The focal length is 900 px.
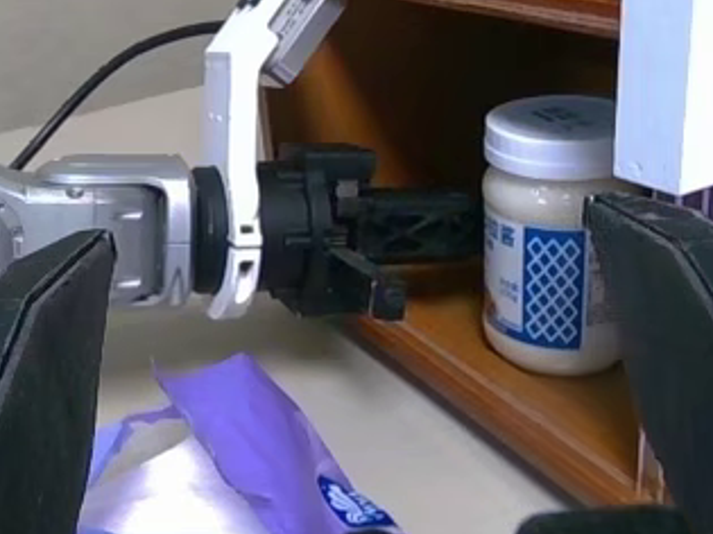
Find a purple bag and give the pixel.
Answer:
(225, 460)

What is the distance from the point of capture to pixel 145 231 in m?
0.293

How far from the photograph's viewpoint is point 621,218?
107 millimetres

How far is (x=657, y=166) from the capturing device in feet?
0.680

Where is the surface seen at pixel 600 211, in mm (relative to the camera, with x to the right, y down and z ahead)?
(29, -7, 112)

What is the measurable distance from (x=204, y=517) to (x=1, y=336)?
14.7 cm

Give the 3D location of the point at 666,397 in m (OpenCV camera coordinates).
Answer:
(0.031, 0.013, 0.095)

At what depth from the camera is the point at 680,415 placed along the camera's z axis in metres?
0.092

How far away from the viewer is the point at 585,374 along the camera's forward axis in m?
0.329

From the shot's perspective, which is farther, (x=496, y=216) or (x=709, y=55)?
(x=496, y=216)

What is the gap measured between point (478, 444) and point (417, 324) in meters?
0.054

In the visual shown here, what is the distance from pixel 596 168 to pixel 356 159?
0.269 feet

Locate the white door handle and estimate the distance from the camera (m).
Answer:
(689, 57), 0.193 m

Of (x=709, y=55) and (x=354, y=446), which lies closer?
(x=709, y=55)

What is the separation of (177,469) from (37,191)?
0.355 feet

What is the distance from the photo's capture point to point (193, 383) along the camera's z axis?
25.4cm

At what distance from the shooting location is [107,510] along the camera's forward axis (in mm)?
218

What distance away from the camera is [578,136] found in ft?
0.974

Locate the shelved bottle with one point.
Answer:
(548, 234)

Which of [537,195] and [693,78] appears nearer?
[693,78]
